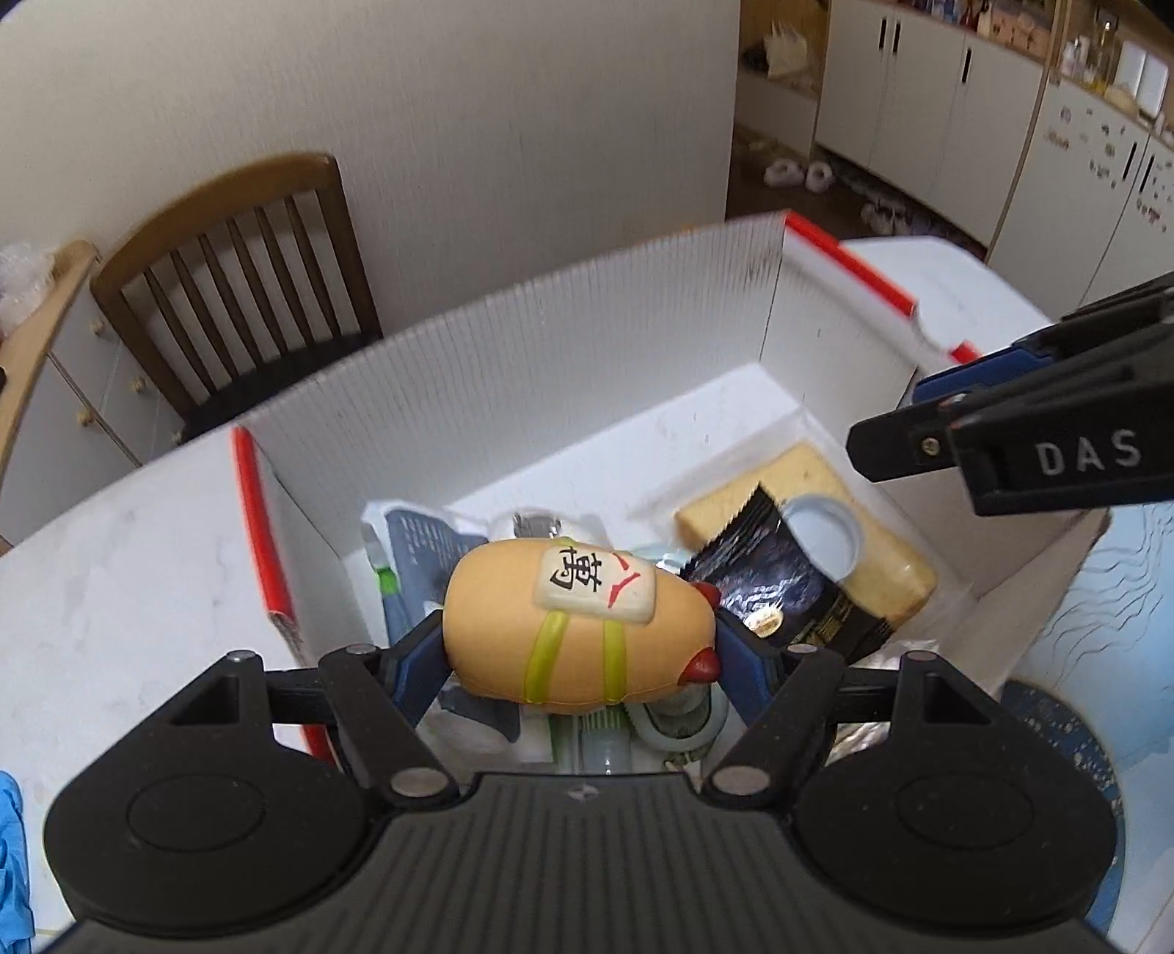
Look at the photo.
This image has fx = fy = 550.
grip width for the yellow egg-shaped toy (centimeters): 4
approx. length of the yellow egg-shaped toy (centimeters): 7
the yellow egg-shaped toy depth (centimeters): 12
